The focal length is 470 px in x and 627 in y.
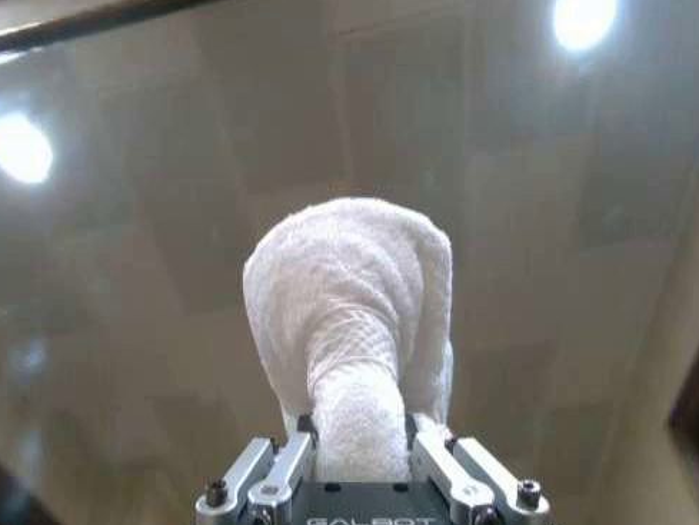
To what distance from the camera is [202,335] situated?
149.1 cm

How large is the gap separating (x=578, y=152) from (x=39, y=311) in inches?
62.98

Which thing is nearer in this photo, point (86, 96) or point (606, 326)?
point (86, 96)

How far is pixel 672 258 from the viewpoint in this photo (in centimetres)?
140.7

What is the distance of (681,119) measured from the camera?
1.182 m

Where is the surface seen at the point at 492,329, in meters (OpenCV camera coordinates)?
(0.463, 0.163, 1.528)

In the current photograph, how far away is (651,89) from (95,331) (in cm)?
164.3

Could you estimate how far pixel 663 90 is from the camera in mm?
1142

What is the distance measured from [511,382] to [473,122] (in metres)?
0.818

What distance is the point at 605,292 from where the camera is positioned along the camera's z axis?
146.9 centimetres

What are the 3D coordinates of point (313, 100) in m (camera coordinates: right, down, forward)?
(-0.086, -0.288, 1.107)

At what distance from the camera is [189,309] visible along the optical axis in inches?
56.29

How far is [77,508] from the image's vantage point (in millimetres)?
1764

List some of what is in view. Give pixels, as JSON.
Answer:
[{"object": "towel", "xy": [352, 305]}]

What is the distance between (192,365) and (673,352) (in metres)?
1.533

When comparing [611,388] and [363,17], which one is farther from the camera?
[611,388]

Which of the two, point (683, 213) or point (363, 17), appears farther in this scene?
point (683, 213)

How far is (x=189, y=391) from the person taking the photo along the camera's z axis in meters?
1.629
